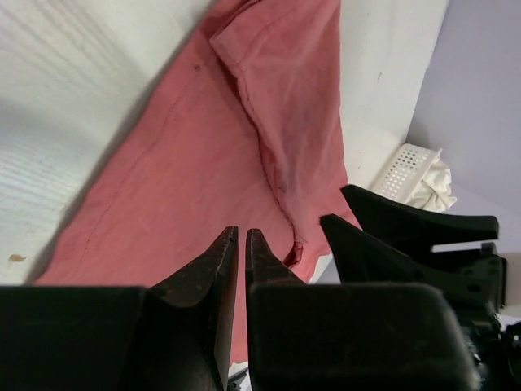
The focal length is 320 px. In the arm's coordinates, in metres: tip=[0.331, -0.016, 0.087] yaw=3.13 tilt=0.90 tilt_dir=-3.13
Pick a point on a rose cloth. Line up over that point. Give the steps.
Rose cloth: pixel (186, 154)
Going straight down, the gripper lands at: (149, 170)
Error right in the picture ≈ 0.026 m
Error up in the picture ≈ -0.007 m (measured parallel to the ground, though from here the point appears above the landing spot)
Picture right, in the arm's axes = (cos(yaw), sin(yaw)) = (cos(3.13), sin(3.13)) = (-1.000, 0.012)
Picture up, in the arm's axes = (-sin(yaw), cos(yaw)) = (-0.012, -1.000)
Move = error right * picture right + error up * picture up = 0.026 * (-1.000, 0.012) + (-0.007) * (-0.012, -1.000) = (-0.026, 0.007) m
Goal = tip + move = (0.331, -0.016) + (-0.026, 0.007) = (0.305, -0.009) m
Distance to move = sqrt((-0.026)^2 + 0.007^2) = 0.027 m
Lined up already (within 0.02 m)? 0.027 >= 0.02, so no
